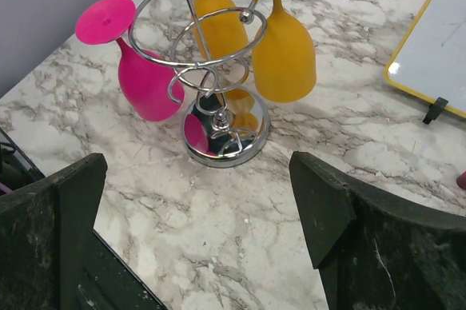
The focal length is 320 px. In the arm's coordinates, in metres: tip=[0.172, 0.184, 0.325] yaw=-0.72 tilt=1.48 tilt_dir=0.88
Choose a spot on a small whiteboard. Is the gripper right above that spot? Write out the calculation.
Small whiteboard: pixel (426, 66)
Going straight down, the gripper lands at: (264, 265)
Error right in the picture ≈ 0.261 m
Error up in the picture ≈ 0.238 m
Picture right, in the arm's axes = (cos(yaw), sin(yaw)) = (cos(-0.72), sin(-0.72)) = (0.752, -0.659)
Picture up, in the arm's axes = (-sin(yaw), cos(yaw)) = (0.659, 0.752)
Move = error right * picture right + error up * picture up = 0.261 * (0.752, -0.659) + 0.238 * (0.659, 0.752) = (0.353, 0.007) m
New position = tip + move = (0.172, 0.184) + (0.353, 0.007) = (0.525, 0.191) m
Distance to move = sqrt(0.353^2 + 0.007^2) = 0.353 m
Lined up (within 0.02 m)? 0.353 >= 0.02, so no
